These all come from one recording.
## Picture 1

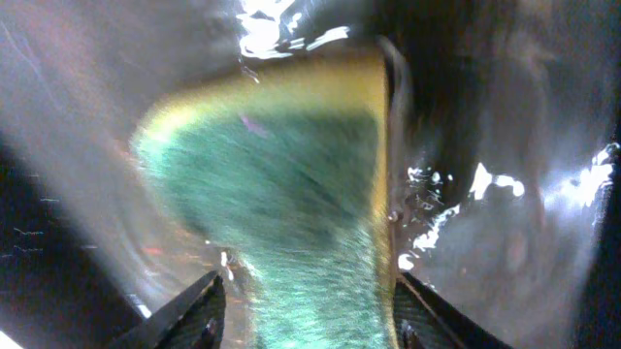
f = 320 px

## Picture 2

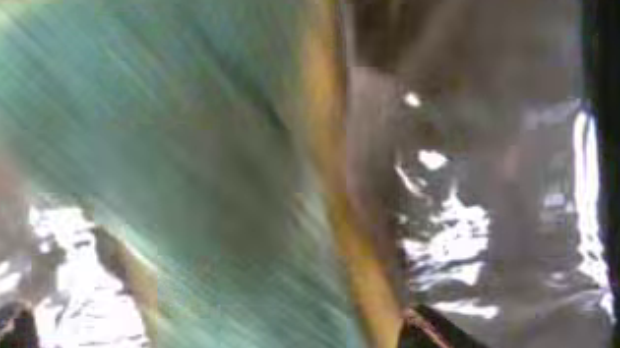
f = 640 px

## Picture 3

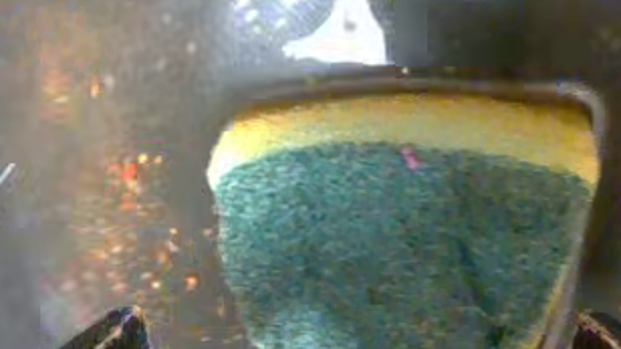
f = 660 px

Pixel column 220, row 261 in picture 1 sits 11.8 centimetres from the camera.
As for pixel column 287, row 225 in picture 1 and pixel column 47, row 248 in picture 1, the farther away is pixel column 47, row 248 in picture 1.
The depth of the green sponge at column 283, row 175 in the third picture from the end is 7.4 centimetres.
